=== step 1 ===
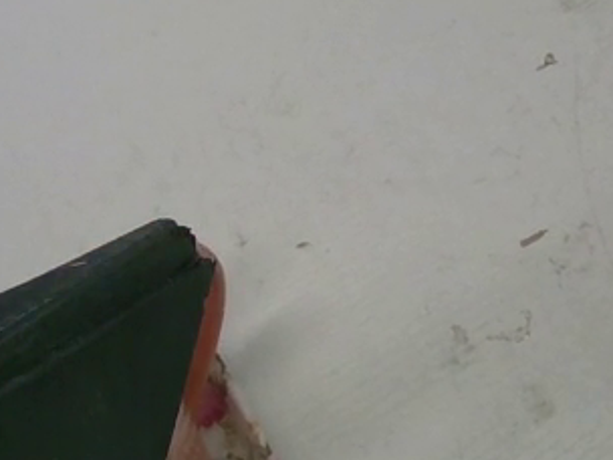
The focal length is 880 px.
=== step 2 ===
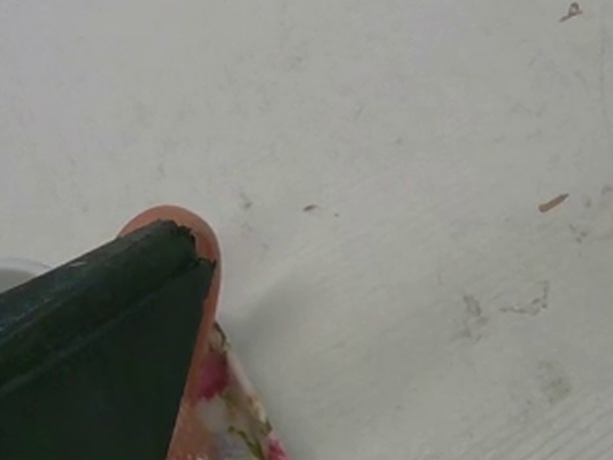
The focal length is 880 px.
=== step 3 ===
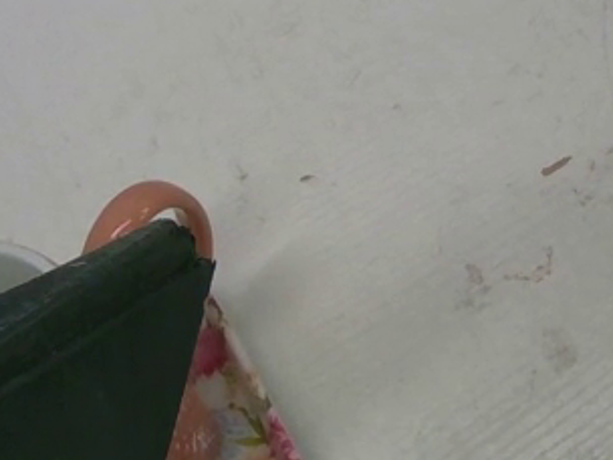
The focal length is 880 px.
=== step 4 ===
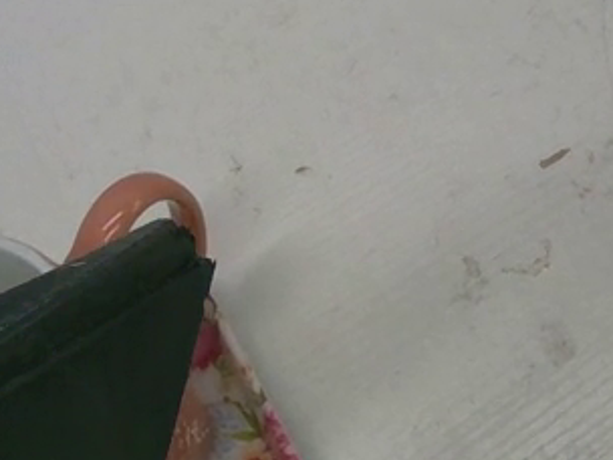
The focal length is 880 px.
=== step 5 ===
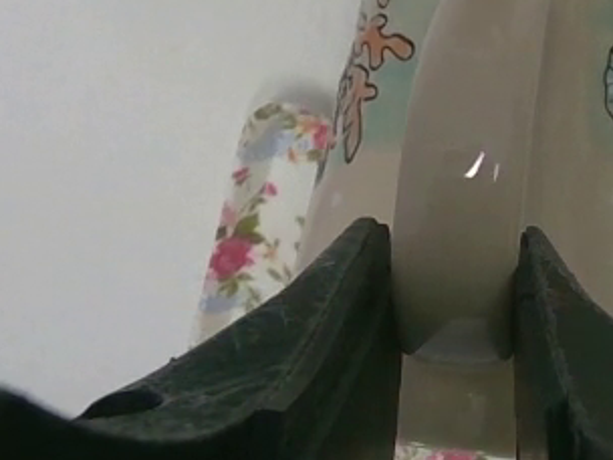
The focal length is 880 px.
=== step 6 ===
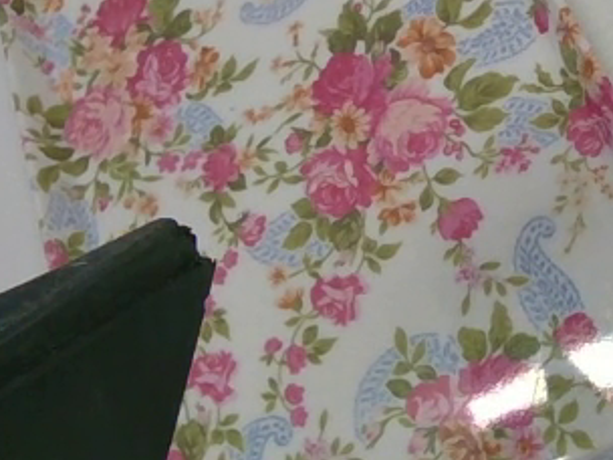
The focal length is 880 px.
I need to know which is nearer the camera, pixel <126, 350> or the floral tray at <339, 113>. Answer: pixel <126, 350>
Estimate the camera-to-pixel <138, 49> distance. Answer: 0.377 m
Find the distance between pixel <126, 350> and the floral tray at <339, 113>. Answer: 0.205 m
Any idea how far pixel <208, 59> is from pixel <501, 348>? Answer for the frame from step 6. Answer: 0.167 m
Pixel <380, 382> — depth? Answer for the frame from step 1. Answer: 0.343 m
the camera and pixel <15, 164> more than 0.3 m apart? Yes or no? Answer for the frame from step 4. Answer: yes
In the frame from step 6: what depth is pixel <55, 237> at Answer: 0.367 m
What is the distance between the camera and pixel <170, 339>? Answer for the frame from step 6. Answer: 0.144 m
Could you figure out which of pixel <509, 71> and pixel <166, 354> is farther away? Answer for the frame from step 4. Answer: pixel <509, 71>
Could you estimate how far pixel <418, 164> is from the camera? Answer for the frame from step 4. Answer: 0.328 m
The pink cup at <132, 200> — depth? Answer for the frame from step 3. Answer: 0.270 m
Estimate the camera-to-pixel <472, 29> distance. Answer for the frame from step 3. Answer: 0.347 m
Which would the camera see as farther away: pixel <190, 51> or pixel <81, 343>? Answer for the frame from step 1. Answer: pixel <190, 51>
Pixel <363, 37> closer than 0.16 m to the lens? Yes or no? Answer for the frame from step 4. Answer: no
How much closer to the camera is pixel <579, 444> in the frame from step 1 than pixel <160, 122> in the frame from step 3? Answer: 0.071 m
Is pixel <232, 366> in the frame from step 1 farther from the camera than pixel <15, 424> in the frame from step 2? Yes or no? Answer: yes
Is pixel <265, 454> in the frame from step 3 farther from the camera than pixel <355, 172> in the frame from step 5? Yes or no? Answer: yes
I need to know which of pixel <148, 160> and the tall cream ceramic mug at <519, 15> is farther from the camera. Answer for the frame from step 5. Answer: pixel <148, 160>
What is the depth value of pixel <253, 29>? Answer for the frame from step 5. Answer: 0.369 m
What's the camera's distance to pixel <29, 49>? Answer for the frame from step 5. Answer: 0.434 m
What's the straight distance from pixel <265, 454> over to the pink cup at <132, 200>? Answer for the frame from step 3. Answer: 0.101 m
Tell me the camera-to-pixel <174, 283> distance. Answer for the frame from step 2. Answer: 0.144 m
